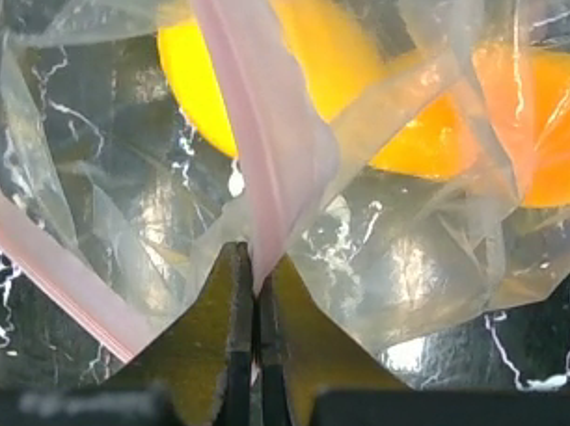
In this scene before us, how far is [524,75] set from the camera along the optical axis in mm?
294

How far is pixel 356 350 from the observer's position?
0.095 metres

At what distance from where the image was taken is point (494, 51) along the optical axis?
0.295m

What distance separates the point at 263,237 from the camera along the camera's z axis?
0.139m

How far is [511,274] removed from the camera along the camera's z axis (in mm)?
360

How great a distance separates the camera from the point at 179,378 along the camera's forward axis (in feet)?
0.277

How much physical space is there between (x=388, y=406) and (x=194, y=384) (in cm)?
5.0

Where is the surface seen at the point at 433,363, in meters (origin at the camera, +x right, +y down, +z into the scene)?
(0.077, 0.078, 0.387)

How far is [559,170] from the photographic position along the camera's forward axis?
11.70 inches

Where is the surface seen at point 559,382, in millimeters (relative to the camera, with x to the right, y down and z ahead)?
(139, 85, 377)

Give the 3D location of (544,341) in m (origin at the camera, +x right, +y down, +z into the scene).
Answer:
(0.130, 0.064, 0.374)

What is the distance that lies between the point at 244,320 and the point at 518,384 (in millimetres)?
309

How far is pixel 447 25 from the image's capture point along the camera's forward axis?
28.6 cm

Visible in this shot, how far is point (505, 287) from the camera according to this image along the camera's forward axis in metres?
0.364
